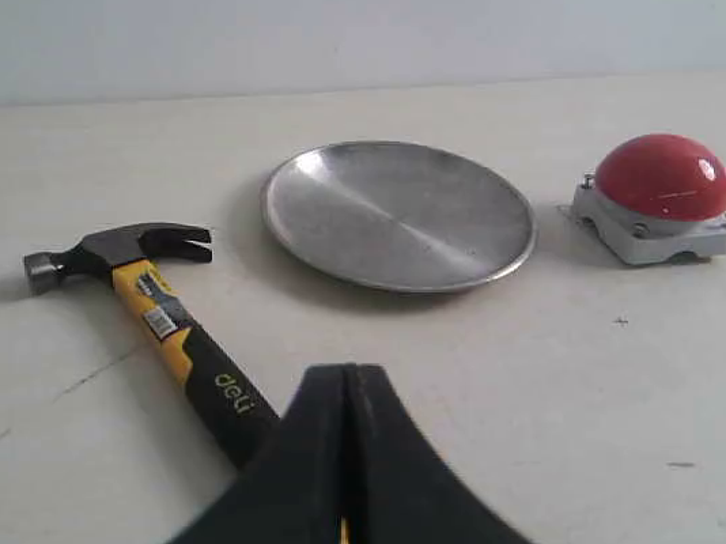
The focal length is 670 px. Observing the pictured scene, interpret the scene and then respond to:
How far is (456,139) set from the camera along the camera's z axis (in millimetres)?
632

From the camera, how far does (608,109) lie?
28.49 inches

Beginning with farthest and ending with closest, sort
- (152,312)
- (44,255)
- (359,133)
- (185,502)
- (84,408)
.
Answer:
(359,133), (44,255), (152,312), (84,408), (185,502)

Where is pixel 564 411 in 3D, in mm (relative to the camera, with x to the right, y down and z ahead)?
(107, 74, 366)

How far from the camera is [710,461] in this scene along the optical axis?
347 millimetres

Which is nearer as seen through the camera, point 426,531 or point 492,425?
point 426,531

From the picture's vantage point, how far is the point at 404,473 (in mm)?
82

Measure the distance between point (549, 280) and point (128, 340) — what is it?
27.3cm

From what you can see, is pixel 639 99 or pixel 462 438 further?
pixel 639 99

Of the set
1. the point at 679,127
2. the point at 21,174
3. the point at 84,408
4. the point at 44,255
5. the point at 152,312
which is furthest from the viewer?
the point at 679,127

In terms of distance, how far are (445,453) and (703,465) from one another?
0.128 m

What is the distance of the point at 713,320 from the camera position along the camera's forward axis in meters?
0.439

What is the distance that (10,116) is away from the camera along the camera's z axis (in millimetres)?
593

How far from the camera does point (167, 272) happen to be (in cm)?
43.1

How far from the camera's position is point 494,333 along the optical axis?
412 mm

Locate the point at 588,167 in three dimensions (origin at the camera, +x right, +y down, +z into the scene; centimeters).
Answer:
(20.2, -9.4, 60.6)

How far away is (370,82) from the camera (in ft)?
2.357

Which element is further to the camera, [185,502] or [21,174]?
[21,174]

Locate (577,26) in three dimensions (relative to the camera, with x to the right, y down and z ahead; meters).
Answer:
(0.242, -0.279, 0.758)

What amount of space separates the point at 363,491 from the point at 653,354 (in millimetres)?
367

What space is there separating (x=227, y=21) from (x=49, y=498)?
0.473m

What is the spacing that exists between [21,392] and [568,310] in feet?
1.055

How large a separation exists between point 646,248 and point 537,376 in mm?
148
